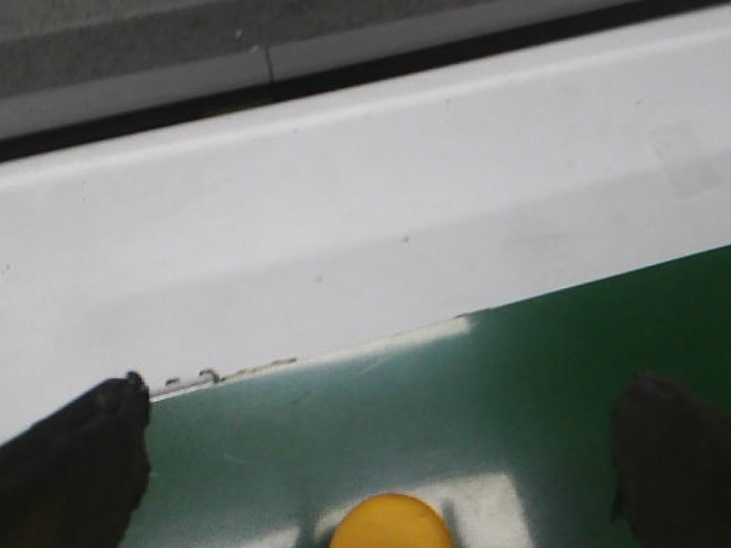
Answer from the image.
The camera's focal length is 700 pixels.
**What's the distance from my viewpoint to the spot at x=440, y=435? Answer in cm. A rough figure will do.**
I'd estimate 29 cm.

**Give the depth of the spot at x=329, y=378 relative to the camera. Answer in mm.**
I'd estimate 298 mm.

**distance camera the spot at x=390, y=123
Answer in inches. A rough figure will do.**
I'd say 17 in.

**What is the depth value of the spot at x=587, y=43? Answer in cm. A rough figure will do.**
44 cm, roughly.

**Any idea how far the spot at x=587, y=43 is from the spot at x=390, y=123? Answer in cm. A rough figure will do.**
It comes to 14 cm.

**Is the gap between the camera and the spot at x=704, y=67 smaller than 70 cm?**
yes

